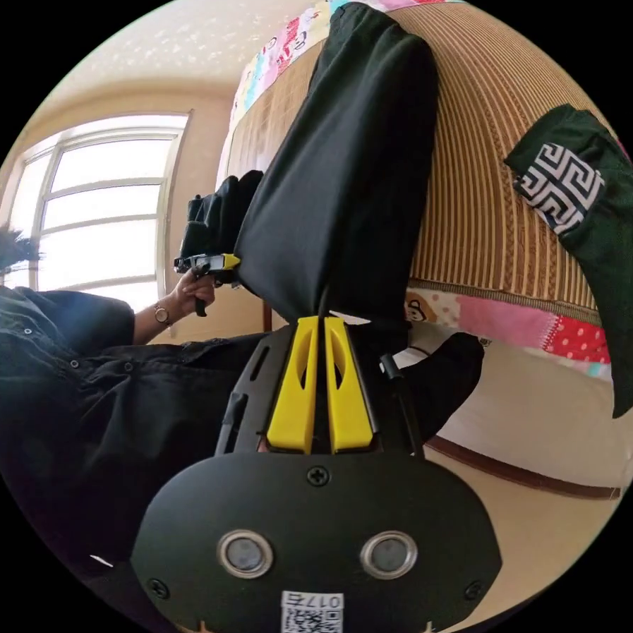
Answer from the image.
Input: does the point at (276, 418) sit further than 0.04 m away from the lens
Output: Yes
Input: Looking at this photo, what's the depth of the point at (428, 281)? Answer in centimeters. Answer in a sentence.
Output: The distance between the lens and the point at (428, 281) is 19.5 cm.
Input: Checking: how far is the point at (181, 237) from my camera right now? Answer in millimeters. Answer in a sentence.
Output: From the lens, the point at (181, 237) is about 1184 mm away.
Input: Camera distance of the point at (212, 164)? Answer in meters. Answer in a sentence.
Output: The point at (212, 164) appears at a camera distance of 1.095 m.
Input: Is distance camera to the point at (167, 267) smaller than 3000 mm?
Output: Yes
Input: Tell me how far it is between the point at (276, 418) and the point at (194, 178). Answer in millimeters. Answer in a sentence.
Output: The vector from the point at (276, 418) to the point at (194, 178) has a length of 1697 mm.
